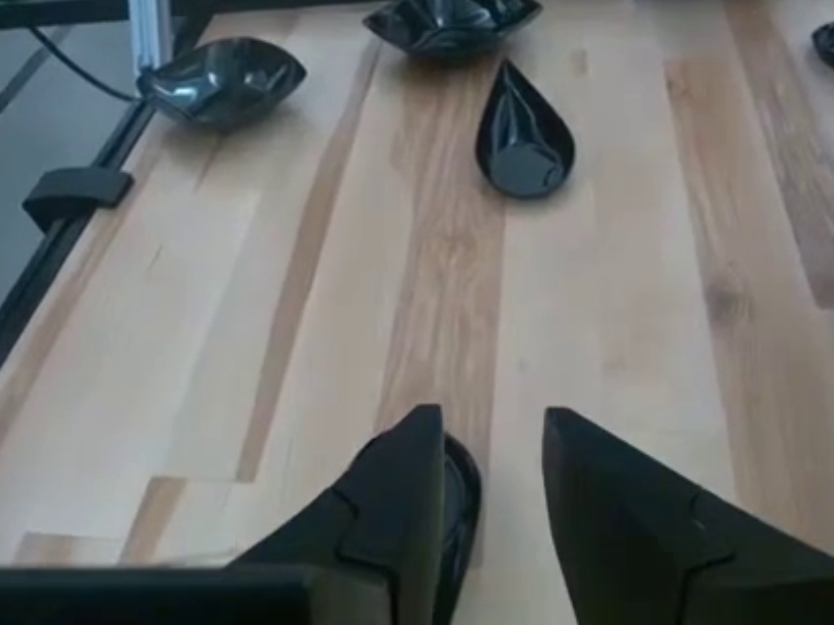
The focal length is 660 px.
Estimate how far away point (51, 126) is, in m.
1.929
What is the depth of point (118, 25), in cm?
53.4
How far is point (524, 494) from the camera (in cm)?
23.9
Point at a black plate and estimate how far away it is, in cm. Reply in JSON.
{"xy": [451, 21], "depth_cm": 41.4}
